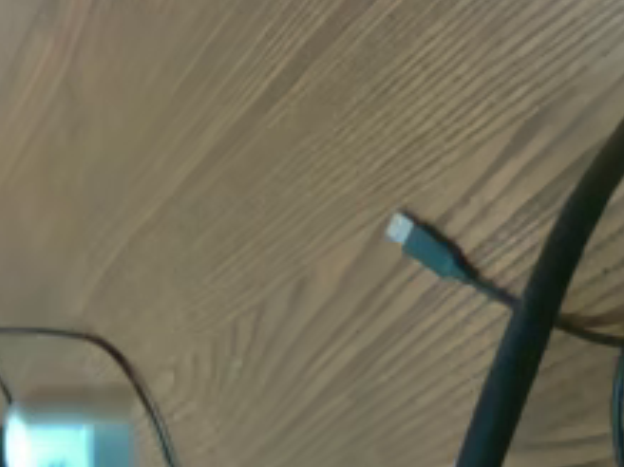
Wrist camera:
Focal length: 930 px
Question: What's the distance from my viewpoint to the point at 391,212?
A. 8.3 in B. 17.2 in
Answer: B.

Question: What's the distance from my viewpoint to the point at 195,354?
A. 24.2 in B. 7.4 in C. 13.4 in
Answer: A.

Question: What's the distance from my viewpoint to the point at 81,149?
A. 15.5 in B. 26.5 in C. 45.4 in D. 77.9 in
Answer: B.

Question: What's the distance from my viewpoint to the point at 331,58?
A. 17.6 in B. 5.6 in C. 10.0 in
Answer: A.

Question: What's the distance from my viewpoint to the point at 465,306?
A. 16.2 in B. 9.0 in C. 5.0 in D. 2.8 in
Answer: A.

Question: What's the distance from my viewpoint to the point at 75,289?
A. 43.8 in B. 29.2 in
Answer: B.

